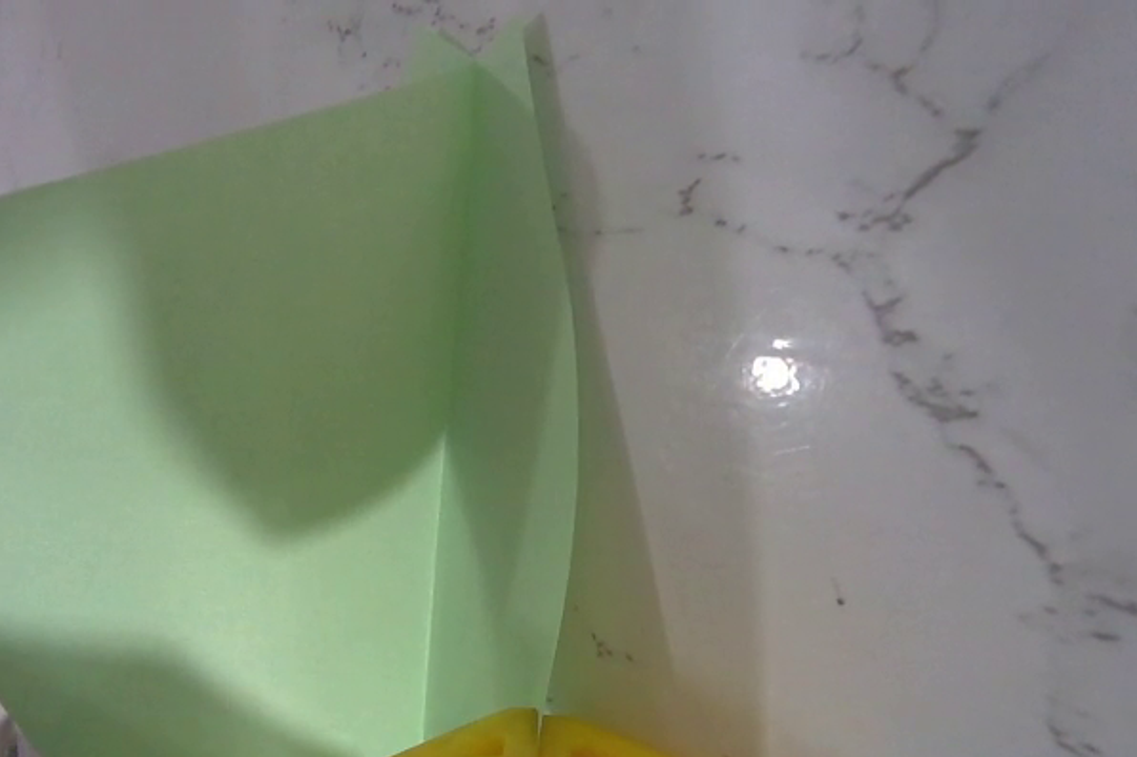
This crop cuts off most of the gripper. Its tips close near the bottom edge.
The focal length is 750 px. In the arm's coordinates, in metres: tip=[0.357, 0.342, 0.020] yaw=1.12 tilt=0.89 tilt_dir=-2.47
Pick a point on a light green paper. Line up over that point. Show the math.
Light green paper: at (252, 376)
Where the gripper would land: (567, 741)
Offset right in the image ≈ -0.023 m
Offset up in the image ≈ 0.047 m
Image right, in the arm's axes = (cos(yaw), sin(yaw)) = (cos(1.12), sin(1.12)) = (0.436, 0.900)
Image up, in the arm's axes = (-sin(yaw), cos(yaw)) = (-0.900, 0.436)
Move = offset right * image right + offset up * image up = -0.023 * (0.436, 0.900) + 0.047 * (-0.900, 0.436) = (-0.052, 0.000) m
Goal = tip + move = (0.357, 0.342) + (-0.052, 0.000) = (0.305, 0.342) m
Distance to move = sqrt((-0.052)^2 + 0.000^2) = 0.052 m
Lined up to begin with (within 0.02 m)? 0.052 >= 0.02, so no
